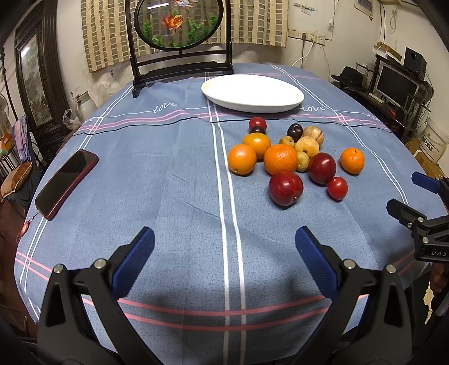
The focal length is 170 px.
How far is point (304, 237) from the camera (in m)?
0.094
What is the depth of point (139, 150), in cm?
26.8
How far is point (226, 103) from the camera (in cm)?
32.0
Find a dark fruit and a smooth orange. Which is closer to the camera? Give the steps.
Dark fruit: pixel (286, 188), depth ≈ 17.2 cm
Smooth orange: pixel (281, 157), depth ≈ 20.0 cm
Depths: 17.2 < 20.0
Closer to the camera: dark fruit
